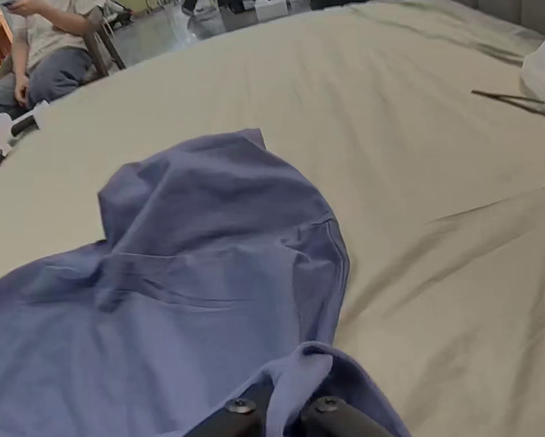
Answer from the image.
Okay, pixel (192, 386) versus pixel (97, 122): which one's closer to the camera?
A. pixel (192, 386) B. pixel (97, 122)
A. pixel (192, 386)
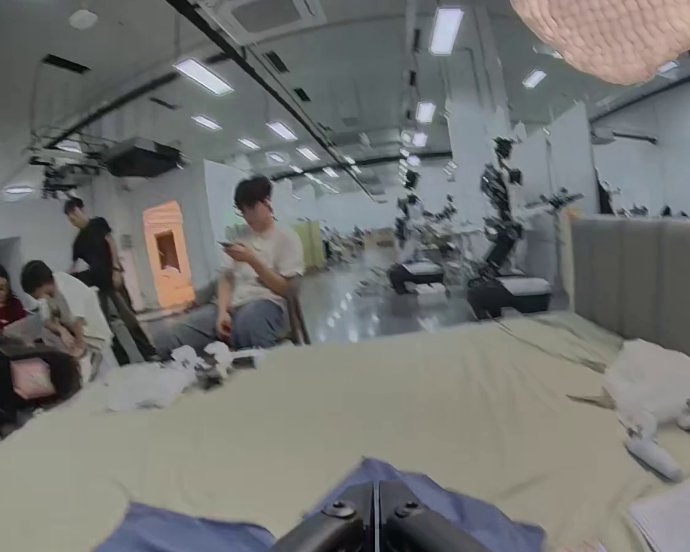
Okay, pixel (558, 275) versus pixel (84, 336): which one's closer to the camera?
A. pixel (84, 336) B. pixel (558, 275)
A. pixel (84, 336)
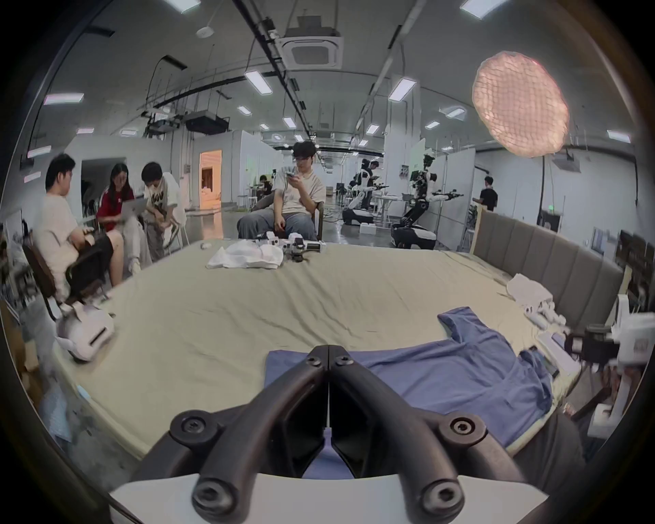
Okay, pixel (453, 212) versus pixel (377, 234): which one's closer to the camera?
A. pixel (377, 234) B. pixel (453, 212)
B. pixel (453, 212)
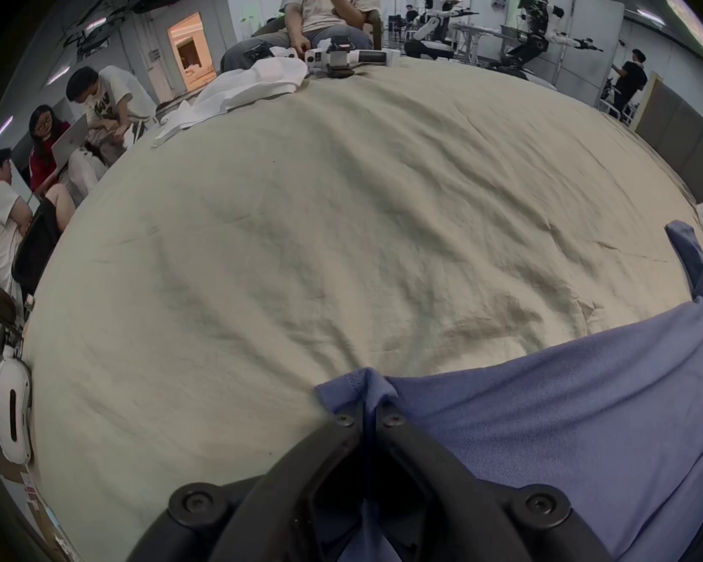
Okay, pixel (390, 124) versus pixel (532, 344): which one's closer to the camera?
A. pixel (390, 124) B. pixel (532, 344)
B. pixel (532, 344)
